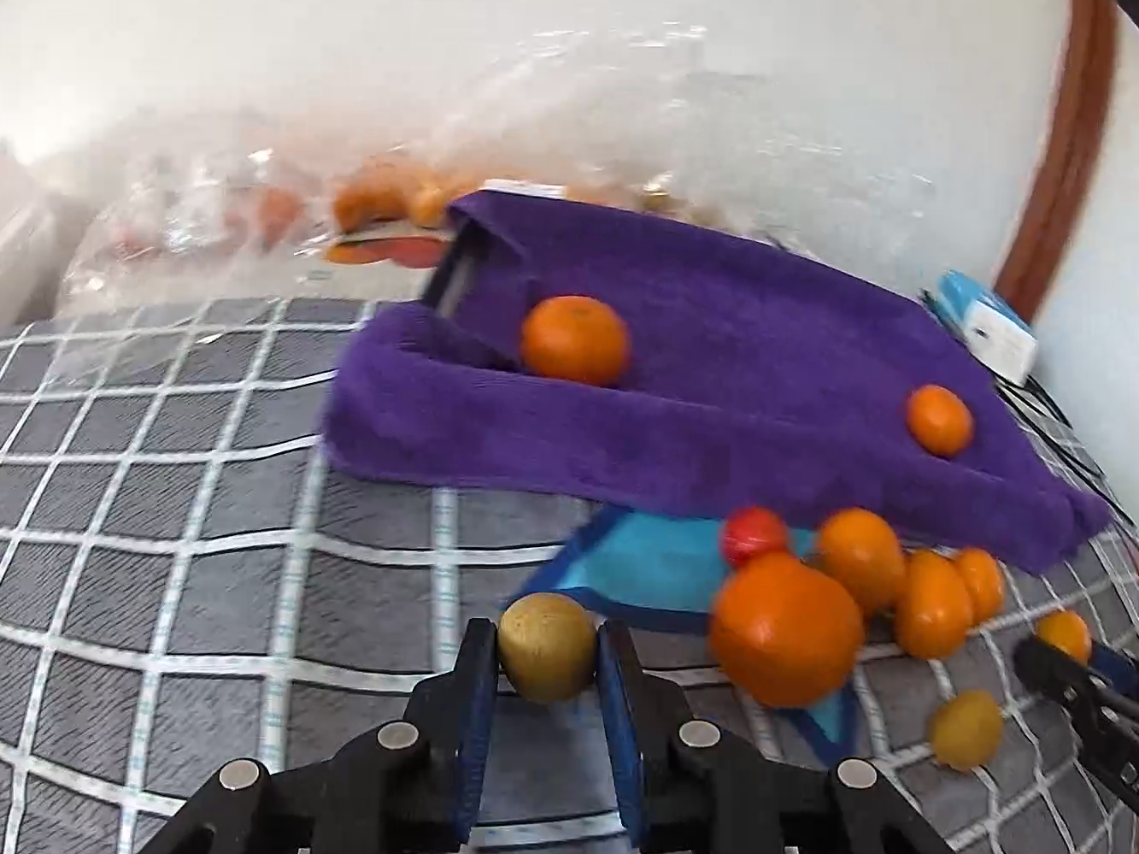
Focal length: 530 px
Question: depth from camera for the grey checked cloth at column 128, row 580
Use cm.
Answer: 12.1 cm

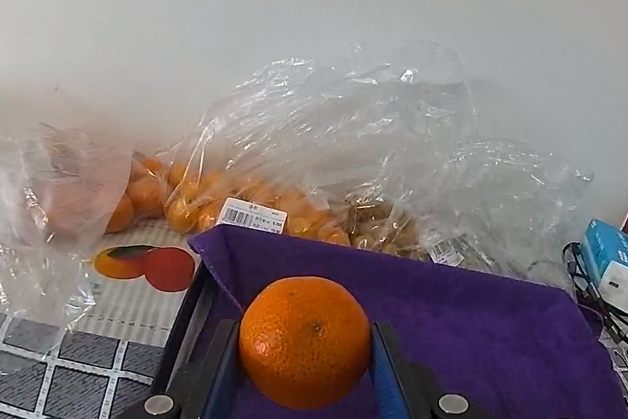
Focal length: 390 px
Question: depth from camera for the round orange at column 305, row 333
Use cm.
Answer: 9.9 cm

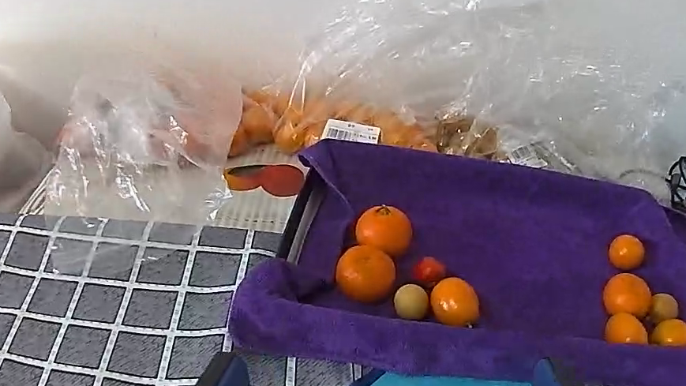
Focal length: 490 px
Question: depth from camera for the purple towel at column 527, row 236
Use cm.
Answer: 41.2 cm

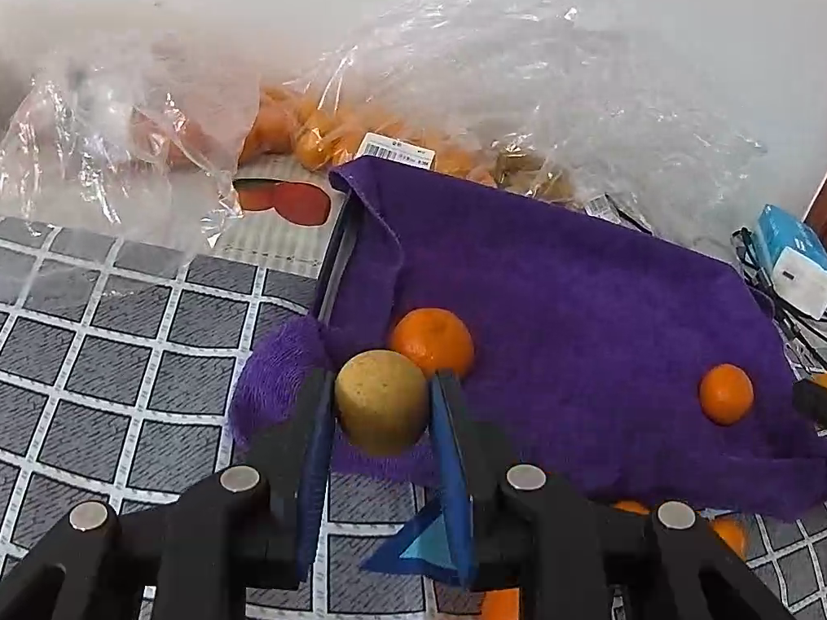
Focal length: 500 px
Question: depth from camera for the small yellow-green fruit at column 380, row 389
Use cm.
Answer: 10.5 cm

